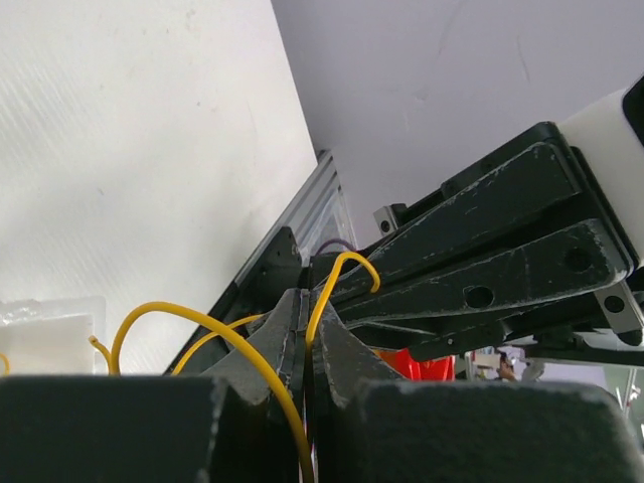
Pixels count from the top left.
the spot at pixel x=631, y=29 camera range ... 52cm.
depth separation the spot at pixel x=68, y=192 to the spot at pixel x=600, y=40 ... 23cm.
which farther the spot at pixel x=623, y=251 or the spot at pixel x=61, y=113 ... The spot at pixel x=61, y=113.
